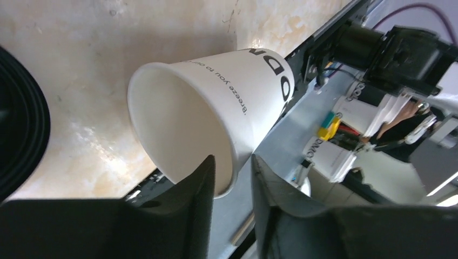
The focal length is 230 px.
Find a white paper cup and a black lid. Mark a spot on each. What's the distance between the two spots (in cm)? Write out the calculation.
White paper cup: at (207, 102), depth ≈ 11.0 cm
Black lid: at (24, 111), depth ≈ 10.0 cm
Gap in the image plane ≈ 7.9 cm
Depth gap = 11.0 - 10.0 = 1.0 cm
Straight-line distance = √(gap in the image plane² + depth gap²) = √(7.9² + 1.0²) = 8.0 cm
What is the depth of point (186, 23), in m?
0.16
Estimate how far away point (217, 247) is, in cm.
52.0
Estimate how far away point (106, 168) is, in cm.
17.0
